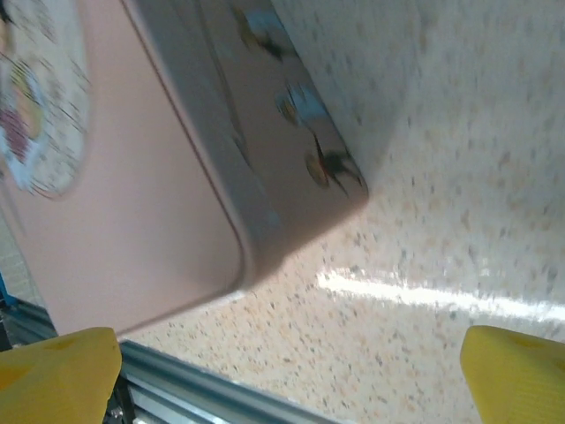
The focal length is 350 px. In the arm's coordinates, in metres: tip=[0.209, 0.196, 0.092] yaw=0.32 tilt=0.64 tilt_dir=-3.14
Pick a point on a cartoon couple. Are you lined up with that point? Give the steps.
Cartoon couple: pixel (24, 140)
Where the gripper would land if it went straight down: (393, 248)
Offset right in the image ≈ -0.146 m
Offset up in the image ≈ 0.052 m
Image right, in the arm's axes = (cos(yaw), sin(yaw)) = (cos(0.32), sin(0.32)) = (0.949, 0.315)
Image up, in the arm's axes = (-sin(yaw), cos(yaw)) = (-0.315, 0.949)
Move = offset right × image right + offset up × image up = -0.146 × (0.949, 0.315) + 0.052 × (-0.315, 0.949) = (-0.155, 0.003) m
Target = tip + move = (0.209, 0.196) + (-0.155, 0.003) = (0.054, 0.199) m
Length of the move = √((-0.155)² + 0.003²) = 0.155 m
Lined up (within 0.02 m)? 0.155 ≥ 0.02, so no
